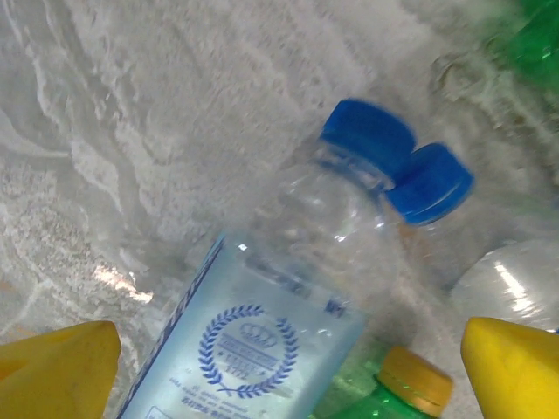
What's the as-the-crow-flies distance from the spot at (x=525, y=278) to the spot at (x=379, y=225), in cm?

8.8 cm

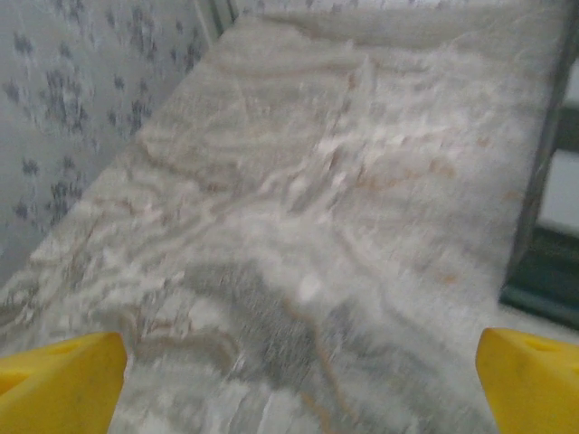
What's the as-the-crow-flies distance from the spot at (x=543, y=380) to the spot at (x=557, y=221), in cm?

8.3 cm

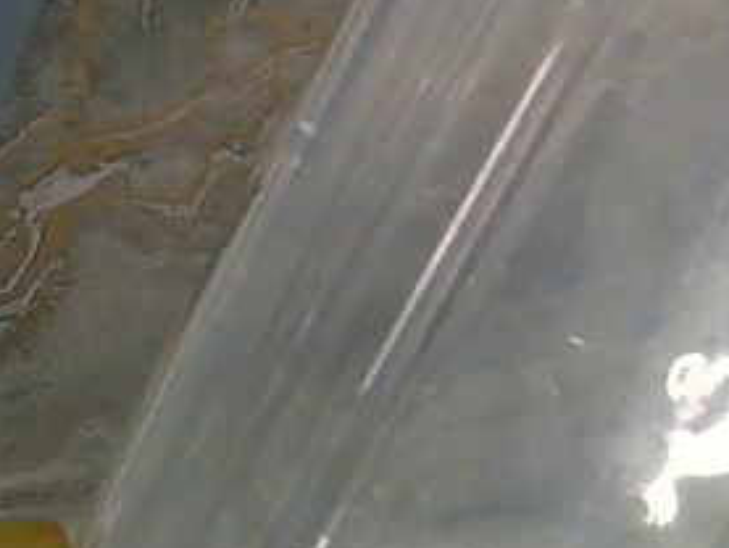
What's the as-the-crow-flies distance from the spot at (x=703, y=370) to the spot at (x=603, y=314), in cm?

1.3 cm

